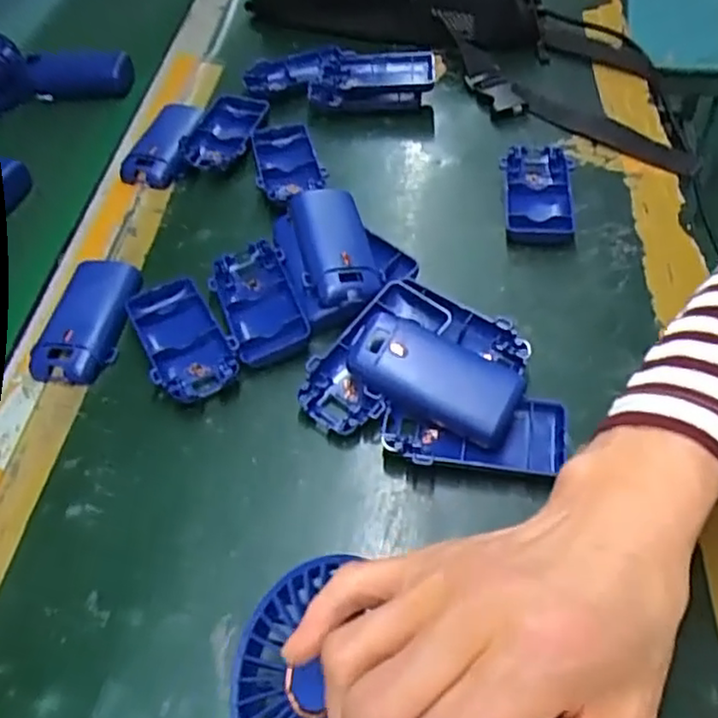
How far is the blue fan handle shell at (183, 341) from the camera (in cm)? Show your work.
Edge pixels: (164, 283), (204, 400)
Physical size ≈ 7.5 cm
Size in the image = √((204 - 164)² + (400 - 283)²) = 124 px
Focal length ≈ 680 px
Depth = focal length × physical size / size in the image = 680 × 7.5 / 124 = 41.1 cm
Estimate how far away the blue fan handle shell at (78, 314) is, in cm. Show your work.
Edge pixels: (113, 260), (46, 382)
Physical size ≈ 8.8 cm
Size in the image = √((113 - 46)² + (382 - 260)²) = 139 px
Depth = focal length × physical size / size in the image = 680 × 8.8 / 139 = 43.1 cm
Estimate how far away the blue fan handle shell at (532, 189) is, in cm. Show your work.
Edge pixels: (536, 148), (536, 244)
Physical size ≈ 6.8 cm
Size in the image = 244 - 148 = 96 px
Depth = focal length × physical size / size in the image = 680 × 6.8 / 96 = 48.2 cm
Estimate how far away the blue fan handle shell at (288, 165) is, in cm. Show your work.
Edge pixels: (253, 134), (285, 205)
Physical size ≈ 6.0 cm
Size in the image = √((285 - 253)² + (205 - 134)²) = 78 px
Depth = focal length × physical size / size in the image = 680 × 6.0 / 78 = 52.3 cm
